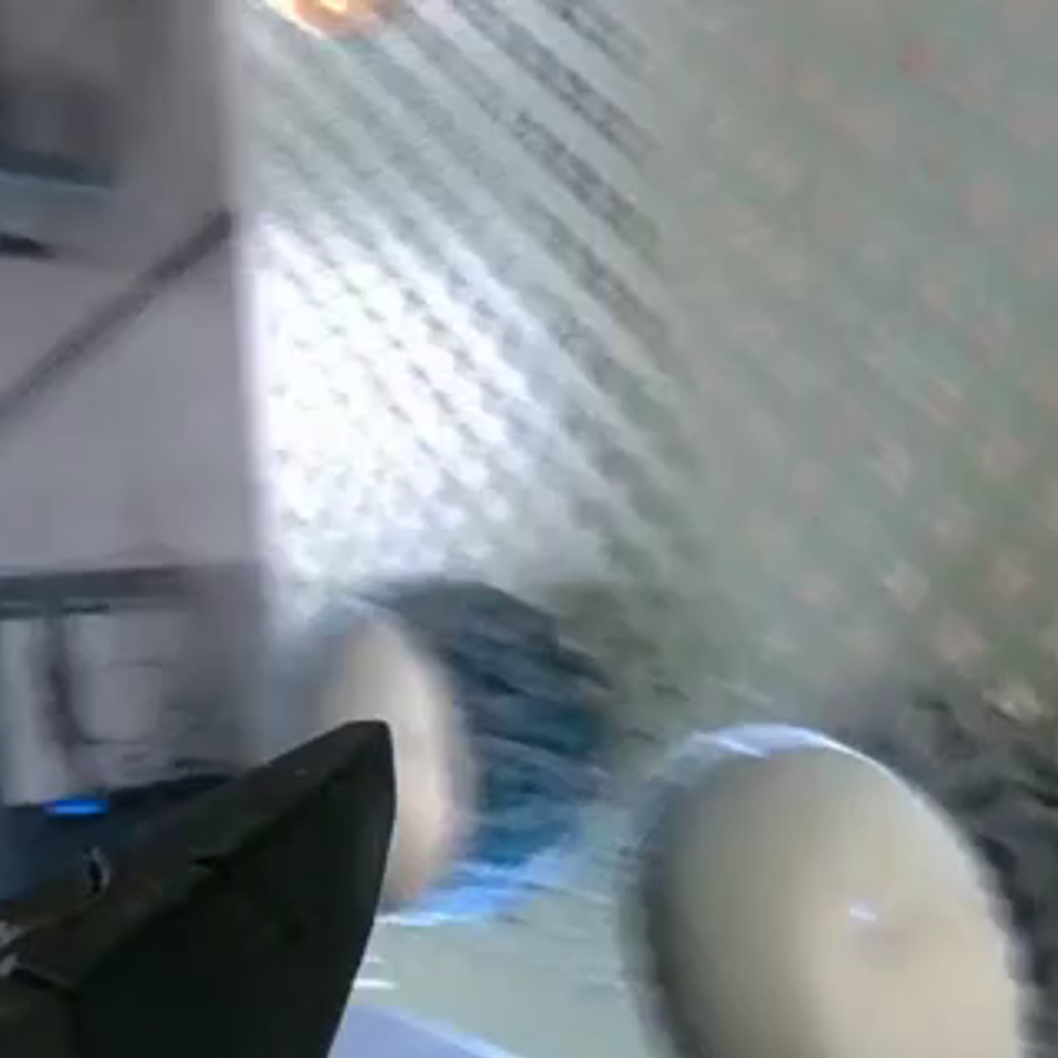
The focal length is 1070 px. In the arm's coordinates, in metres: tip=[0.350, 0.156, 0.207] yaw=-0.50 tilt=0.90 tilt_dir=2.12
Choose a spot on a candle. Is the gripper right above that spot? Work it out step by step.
Candle: at (831, 963)
Spot straight below the gripper: (849, 781)
Offset right in the image ≈ -0.004 m
Offset up in the image ≈ -0.022 m
Image right, in the arm's axes = (cos(yaw), sin(yaw)) = (cos(-0.50), sin(-0.50)) = (0.878, -0.479)
Image up, in the arm's axes = (-sin(yaw), cos(yaw)) = (0.479, 0.878)
Move = offset right × image right + offset up × image up = -0.004 × (0.878, -0.479) + (-0.022) × (0.479, 0.878) = (-0.014, -0.017) m
Target = tip + move = (0.350, 0.156) + (-0.014, -0.017) = (0.336, 0.139) m
Length of the move = √((-0.014)² + (-0.017)²) = 0.022 m
Lined up (within 0.02 m)? 0.022 ≥ 0.02, so no
